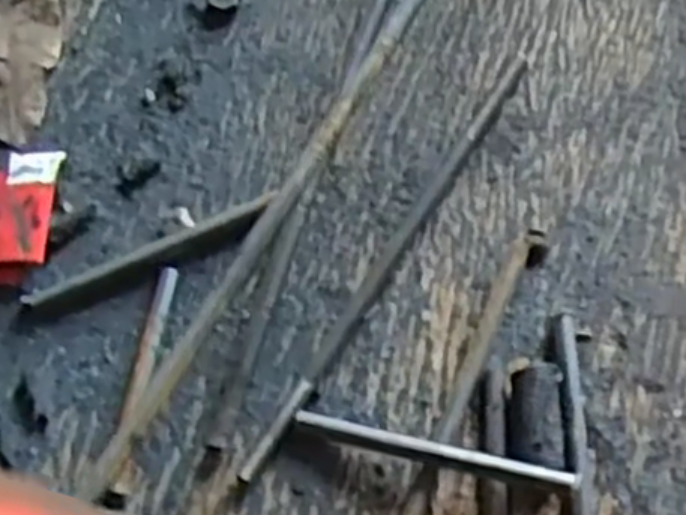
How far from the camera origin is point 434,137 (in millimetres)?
643

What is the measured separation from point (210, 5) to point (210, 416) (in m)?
0.264

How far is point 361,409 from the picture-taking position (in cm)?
59.0

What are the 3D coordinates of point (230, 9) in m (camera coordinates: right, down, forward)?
(-0.071, -0.157, 0.686)

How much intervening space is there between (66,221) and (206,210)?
8.2 cm

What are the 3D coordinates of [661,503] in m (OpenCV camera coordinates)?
(0.167, 0.129, 0.558)

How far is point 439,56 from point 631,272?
0.179 meters

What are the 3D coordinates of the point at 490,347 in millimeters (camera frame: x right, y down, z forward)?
(81, 50, 593)

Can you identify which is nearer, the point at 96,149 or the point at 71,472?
the point at 71,472

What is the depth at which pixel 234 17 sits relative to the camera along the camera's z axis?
0.685 meters

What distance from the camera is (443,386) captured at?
1.929ft

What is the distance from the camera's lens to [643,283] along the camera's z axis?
600mm

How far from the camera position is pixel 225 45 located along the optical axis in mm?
679

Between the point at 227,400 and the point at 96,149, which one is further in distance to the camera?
the point at 96,149

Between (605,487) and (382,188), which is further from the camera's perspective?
(382,188)

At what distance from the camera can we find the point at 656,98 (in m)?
0.638

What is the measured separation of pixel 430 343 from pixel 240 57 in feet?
0.717

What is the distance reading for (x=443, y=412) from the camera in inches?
22.99

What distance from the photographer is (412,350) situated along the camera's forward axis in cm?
59.7

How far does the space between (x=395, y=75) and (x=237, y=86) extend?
0.319 ft

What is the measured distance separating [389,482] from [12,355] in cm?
22.6
